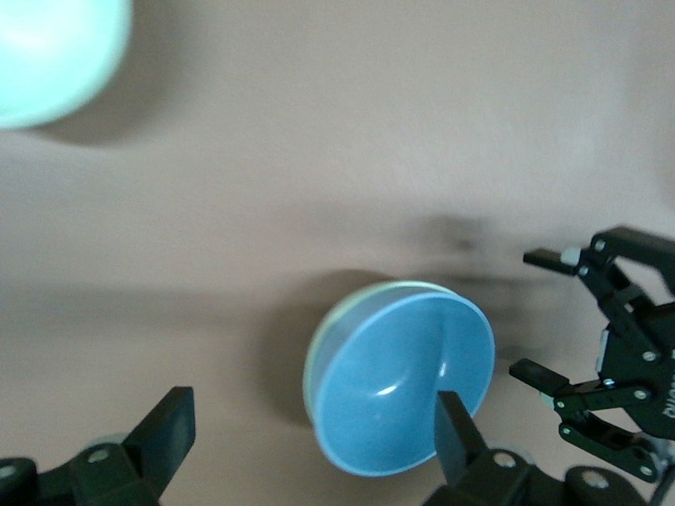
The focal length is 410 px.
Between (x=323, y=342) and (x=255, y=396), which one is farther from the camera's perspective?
(x=255, y=396)

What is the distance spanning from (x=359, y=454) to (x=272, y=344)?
0.319 ft

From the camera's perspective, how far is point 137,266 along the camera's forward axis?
0.270 meters

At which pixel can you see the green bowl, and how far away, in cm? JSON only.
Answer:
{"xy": [312, 364], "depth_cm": 25.0}

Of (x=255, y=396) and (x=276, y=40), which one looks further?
(x=255, y=396)

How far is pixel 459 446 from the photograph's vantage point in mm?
117

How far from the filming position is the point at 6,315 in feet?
0.848

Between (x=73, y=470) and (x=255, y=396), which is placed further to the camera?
(x=255, y=396)

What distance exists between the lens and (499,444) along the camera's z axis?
37.1 centimetres

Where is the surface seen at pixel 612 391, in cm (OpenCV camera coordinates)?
(16.7, 8.2, 24.9)

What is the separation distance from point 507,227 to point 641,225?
5.40 inches

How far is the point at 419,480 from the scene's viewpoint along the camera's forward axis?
35.7cm

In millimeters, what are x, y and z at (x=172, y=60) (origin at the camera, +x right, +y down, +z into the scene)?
(-104, -121, 250)

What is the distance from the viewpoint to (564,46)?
311 millimetres

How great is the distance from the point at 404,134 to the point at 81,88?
198 millimetres

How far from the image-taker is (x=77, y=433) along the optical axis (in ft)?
0.927

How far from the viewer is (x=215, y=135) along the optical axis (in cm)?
26.6

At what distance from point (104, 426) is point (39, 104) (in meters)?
0.213
